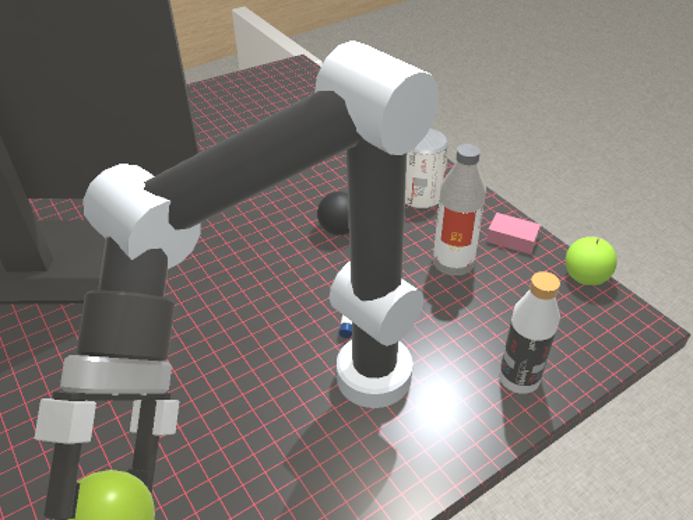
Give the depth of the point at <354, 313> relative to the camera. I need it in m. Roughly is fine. 0.67 m
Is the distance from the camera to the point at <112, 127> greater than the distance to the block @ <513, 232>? nope
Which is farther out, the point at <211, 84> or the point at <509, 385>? the point at <211, 84>
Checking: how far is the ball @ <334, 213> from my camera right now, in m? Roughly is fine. 0.94 m
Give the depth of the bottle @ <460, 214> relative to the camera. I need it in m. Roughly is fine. 0.84 m
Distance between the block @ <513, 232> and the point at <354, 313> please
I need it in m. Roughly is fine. 0.38 m
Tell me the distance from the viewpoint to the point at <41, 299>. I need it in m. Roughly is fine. 0.88 m
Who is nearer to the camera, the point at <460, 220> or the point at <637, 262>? the point at <460, 220>
